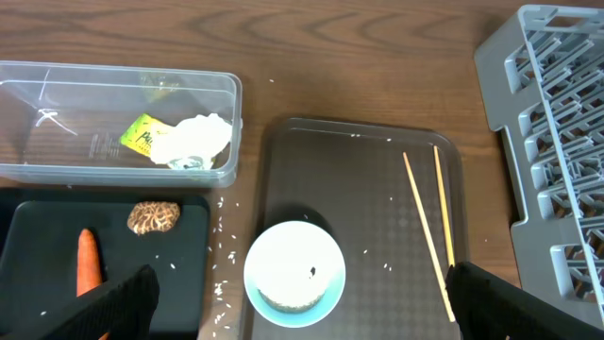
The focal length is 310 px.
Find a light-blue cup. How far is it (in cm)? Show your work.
Position in the image: (293, 320)
Endpoints: (243, 274), (344, 274)
Size in pixels = 344 − 243 = 101 px
True size ≈ 12.0 cm
Depth = focal length × true size / size in pixels = 310 × 12.0 / 101 = 36.8 cm
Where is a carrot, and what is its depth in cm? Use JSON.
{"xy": [89, 263], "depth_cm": 36.7}
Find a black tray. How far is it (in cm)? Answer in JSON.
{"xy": [334, 171], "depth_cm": 45.3}
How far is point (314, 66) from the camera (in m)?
0.508
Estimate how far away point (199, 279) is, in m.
0.391
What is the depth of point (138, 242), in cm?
39.7
